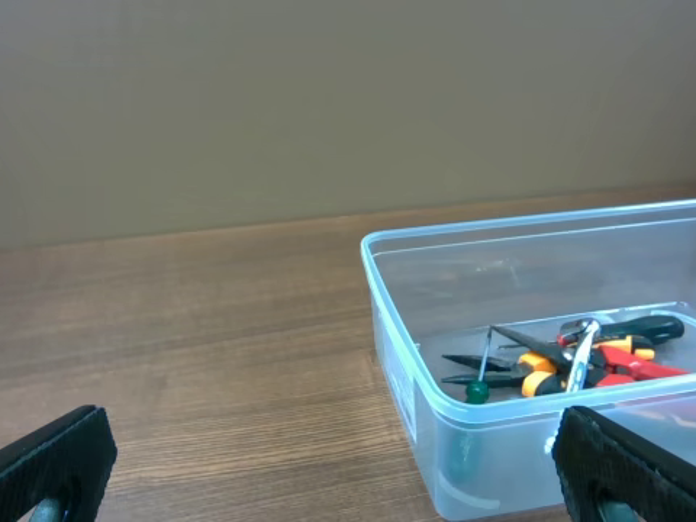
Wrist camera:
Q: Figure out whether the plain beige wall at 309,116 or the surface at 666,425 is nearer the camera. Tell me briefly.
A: Closer: the surface at 666,425
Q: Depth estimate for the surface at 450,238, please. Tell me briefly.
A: About 0.356 meters from the camera.
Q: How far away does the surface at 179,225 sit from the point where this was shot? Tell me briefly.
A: Depth: 0.600 meters.
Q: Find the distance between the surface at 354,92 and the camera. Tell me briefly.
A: I'd estimate 0.563 meters.
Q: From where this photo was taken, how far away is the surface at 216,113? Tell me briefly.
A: It's 0.548 meters away.
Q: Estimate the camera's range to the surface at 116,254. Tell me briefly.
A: Somewhere near 0.551 meters.
